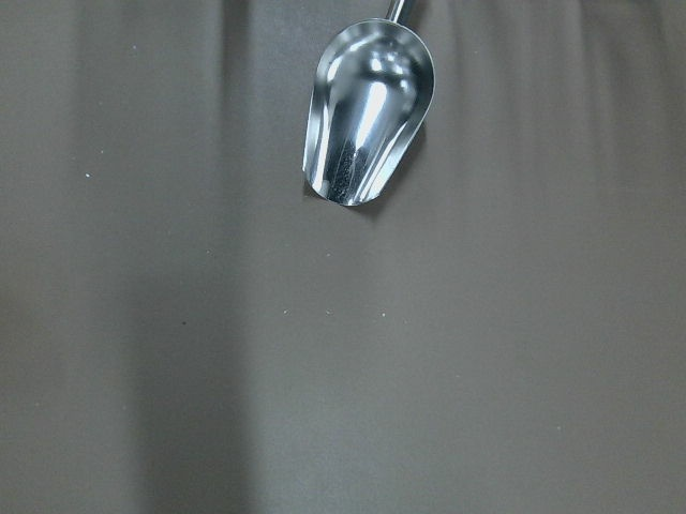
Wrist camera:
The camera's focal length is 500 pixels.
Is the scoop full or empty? Empty
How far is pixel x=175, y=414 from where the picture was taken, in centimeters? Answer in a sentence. That's 40.3cm.
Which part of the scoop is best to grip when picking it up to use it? Handle
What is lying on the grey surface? A shiny metal scoop is lying on the grey surface.
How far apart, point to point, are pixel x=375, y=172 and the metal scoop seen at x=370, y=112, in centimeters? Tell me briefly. Roughly 5.0cm.
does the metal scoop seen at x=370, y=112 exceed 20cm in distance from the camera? yes
